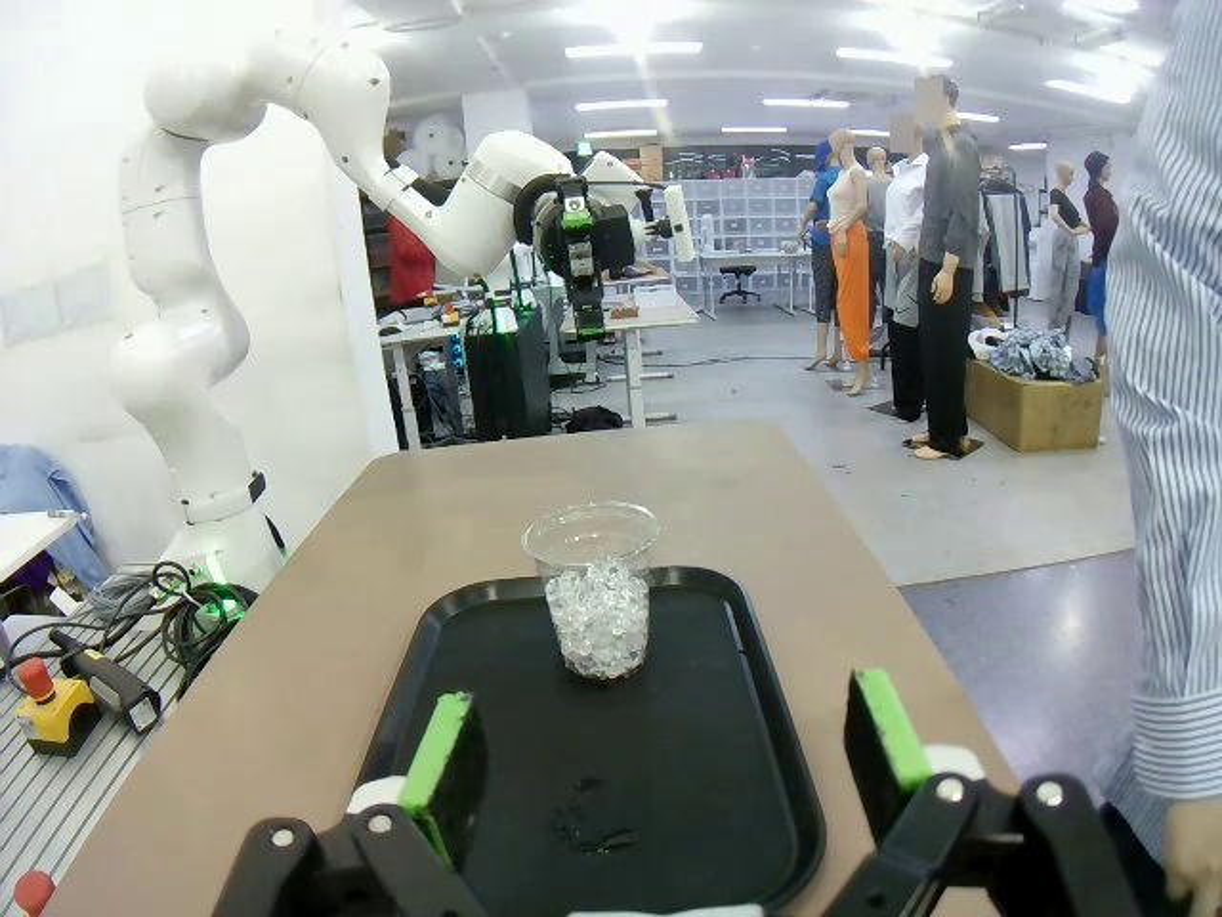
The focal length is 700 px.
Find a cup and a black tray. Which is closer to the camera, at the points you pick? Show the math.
Cup: at (587, 581), depth ≈ 41.4 cm
Black tray: at (655, 791), depth ≈ 35.7 cm
Depths: 35.7 < 41.4
Closer: black tray
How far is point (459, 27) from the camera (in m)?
3.949
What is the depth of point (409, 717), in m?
0.435
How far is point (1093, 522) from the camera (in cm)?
237.0
